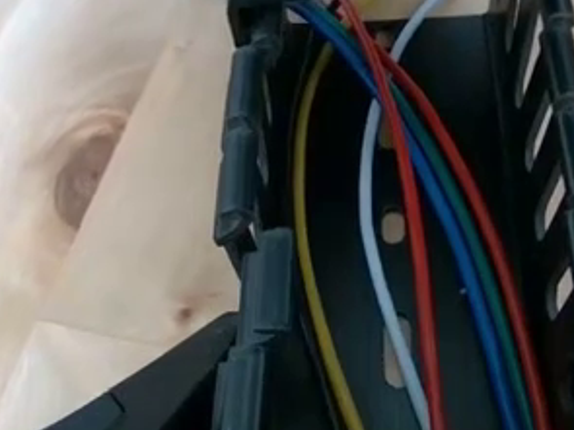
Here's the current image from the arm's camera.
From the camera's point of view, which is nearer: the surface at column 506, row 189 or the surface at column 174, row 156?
the surface at column 506, row 189
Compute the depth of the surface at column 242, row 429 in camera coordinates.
69 millimetres
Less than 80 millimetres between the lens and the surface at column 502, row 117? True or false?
false
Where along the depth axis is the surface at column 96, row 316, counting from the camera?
123 millimetres
